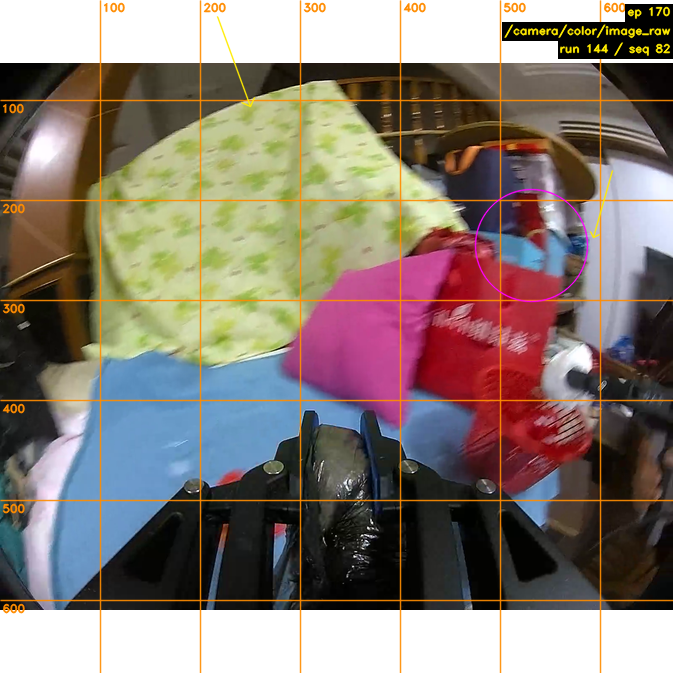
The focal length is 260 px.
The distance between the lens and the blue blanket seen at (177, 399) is 0.53 meters.
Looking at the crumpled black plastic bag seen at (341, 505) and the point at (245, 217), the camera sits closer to the crumpled black plastic bag seen at (341, 505).
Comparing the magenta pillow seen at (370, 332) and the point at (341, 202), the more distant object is the point at (341, 202).
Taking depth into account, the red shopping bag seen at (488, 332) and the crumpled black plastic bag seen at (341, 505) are 0.50 meters apart.
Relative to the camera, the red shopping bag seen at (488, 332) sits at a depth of 0.46 meters.
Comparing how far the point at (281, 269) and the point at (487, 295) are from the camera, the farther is the point at (281, 269).
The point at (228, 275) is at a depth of 0.92 meters.
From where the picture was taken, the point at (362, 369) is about 0.50 meters away.
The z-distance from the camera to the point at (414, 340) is 0.49 meters.
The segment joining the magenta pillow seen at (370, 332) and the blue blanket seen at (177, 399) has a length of 0.47 meters.
